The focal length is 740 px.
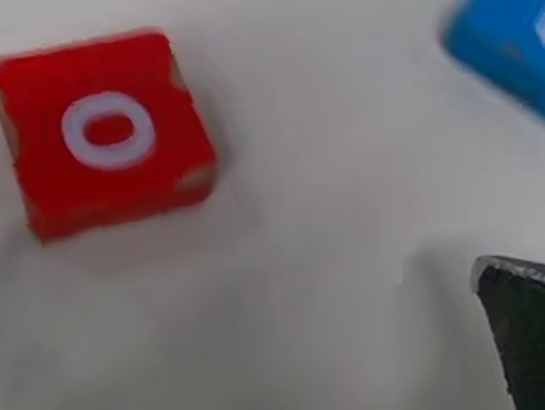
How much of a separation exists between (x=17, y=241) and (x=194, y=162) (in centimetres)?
3.2

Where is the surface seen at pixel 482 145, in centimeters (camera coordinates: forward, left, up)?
(14.6, -3.8, 1.1)

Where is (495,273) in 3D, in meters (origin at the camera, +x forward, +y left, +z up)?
(0.104, -0.029, -0.009)

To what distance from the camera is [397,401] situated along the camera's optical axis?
11.8 cm

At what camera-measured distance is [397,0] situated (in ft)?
0.518

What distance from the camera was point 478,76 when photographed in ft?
0.502

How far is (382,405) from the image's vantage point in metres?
0.117

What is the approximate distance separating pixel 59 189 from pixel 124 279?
18 millimetres

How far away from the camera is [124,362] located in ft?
0.366

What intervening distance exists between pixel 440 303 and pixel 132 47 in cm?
6.7

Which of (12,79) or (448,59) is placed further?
(448,59)

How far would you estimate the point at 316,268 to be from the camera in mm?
126

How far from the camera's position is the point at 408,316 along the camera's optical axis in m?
0.126

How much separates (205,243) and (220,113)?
2.6 centimetres

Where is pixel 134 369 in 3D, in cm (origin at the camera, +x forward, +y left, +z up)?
(11.2, 2.1, -2.5)

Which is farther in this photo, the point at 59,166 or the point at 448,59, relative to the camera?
the point at 448,59

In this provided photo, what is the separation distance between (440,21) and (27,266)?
96 millimetres

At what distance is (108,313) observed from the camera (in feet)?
0.376

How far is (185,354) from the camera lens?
0.375 ft

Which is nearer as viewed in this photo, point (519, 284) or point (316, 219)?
point (519, 284)

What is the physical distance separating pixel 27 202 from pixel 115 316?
2.3 centimetres
